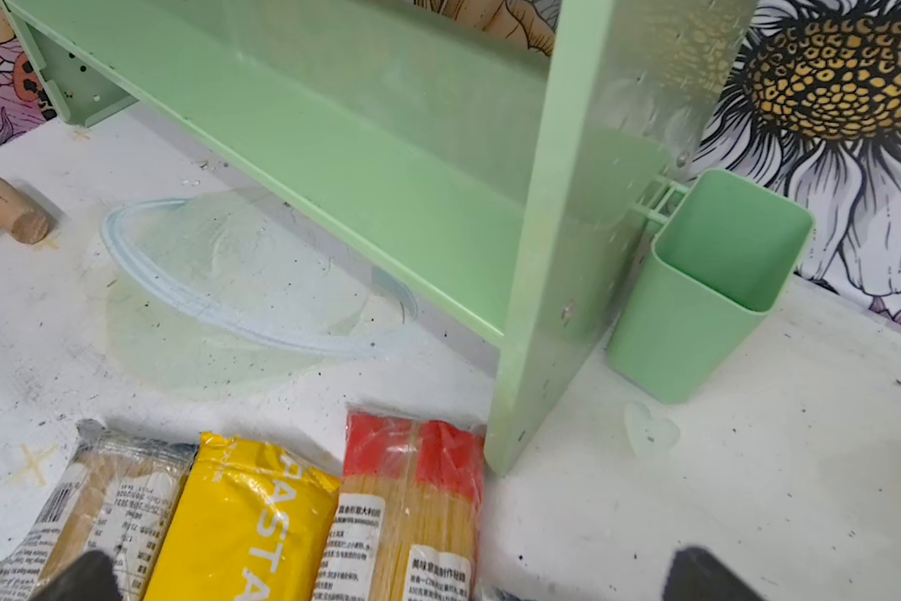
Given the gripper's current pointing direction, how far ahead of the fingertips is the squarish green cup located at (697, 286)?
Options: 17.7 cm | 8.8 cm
17.7 cm
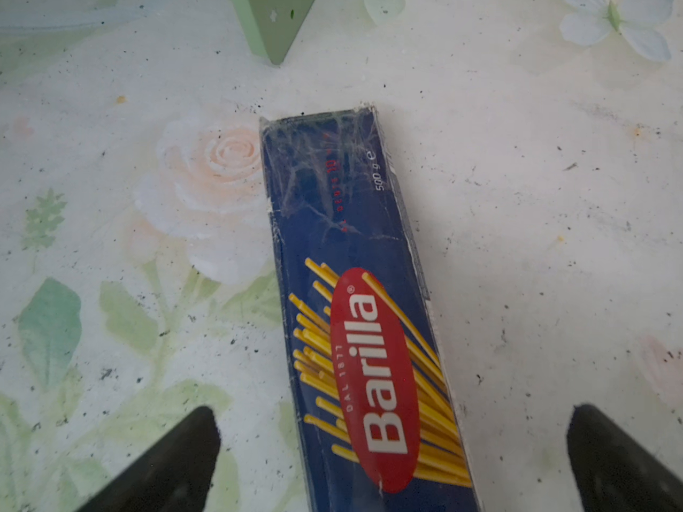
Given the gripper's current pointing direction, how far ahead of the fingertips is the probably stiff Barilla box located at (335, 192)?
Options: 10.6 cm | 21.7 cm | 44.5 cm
10.6 cm
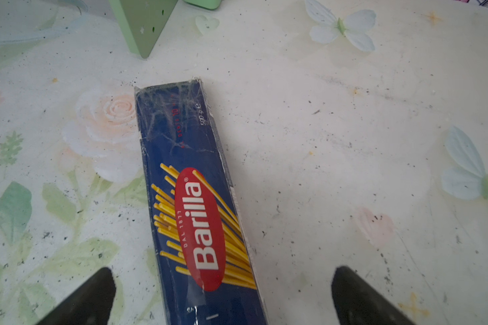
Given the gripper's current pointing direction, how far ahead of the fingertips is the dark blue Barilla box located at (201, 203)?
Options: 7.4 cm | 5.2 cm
7.4 cm
